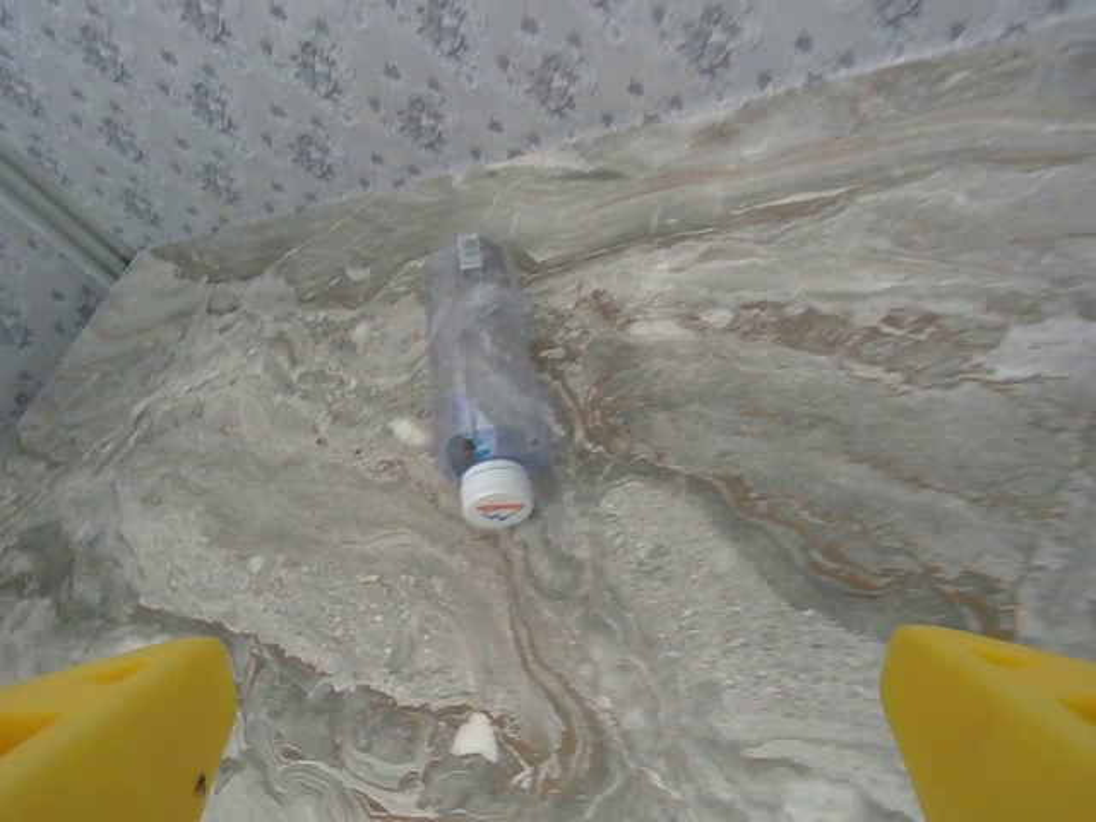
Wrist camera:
To fit around the bottle, the fingers should spread 0.056 metres.
The distance separating the bottle at pixel (483, 403) and the small white chip at pixel (466, 738) is roughly 0.151 metres.
